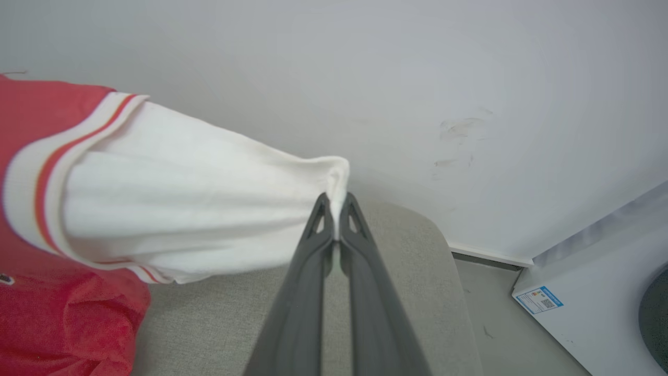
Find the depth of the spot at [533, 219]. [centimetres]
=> 70.7 cm
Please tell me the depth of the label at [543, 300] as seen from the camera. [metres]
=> 0.745 m
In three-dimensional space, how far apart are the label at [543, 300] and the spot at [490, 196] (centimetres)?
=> 40.4 cm
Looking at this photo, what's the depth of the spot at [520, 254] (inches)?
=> 33.0 in
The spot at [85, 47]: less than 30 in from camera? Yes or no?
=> yes
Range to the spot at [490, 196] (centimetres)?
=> 64.9 cm
